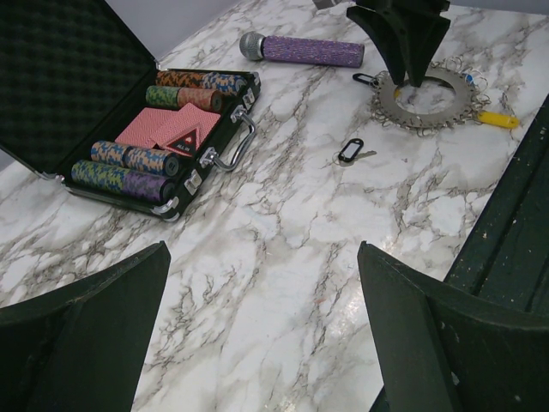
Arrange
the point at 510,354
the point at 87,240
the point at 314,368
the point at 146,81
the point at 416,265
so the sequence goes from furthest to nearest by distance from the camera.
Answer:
the point at 146,81
the point at 87,240
the point at 416,265
the point at 314,368
the point at 510,354

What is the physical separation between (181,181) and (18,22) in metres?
0.347

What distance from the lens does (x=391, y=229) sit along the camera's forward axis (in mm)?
385

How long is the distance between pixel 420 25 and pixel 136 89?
471 mm

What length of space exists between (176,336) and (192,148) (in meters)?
0.273

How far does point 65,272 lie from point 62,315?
43.3 cm

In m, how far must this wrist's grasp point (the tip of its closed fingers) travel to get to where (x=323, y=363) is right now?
0.215

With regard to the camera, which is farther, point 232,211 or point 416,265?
point 232,211

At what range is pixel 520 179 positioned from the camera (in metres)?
0.392

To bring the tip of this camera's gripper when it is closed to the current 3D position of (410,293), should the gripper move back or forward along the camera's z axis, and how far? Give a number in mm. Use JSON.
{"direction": "back", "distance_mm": 55}

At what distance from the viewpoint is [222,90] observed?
0.559 meters

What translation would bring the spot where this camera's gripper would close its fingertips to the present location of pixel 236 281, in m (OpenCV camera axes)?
(-0.040, 0.063, 0.235)

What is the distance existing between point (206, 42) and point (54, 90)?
0.356 meters

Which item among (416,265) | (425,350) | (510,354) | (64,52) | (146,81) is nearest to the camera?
(510,354)

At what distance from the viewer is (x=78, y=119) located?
1.763 ft

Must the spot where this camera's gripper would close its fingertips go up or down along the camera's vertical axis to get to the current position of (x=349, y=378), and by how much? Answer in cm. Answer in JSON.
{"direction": "down", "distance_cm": 13.5}

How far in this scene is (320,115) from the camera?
52.6 cm

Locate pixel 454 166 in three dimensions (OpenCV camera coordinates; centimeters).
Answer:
(22.3, -5.4, 41.9)

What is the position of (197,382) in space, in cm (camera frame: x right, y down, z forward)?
(-7.8, 16.9, 32.8)

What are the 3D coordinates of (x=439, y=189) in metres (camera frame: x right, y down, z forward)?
(0.197, -0.025, 0.404)

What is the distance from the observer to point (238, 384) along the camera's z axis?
31.9cm

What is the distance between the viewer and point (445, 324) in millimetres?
75

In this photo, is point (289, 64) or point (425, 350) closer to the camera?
point (425, 350)

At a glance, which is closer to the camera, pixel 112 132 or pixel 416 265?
pixel 416 265

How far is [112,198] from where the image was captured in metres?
0.463

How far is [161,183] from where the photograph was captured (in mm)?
434

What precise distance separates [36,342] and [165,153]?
1.407 feet
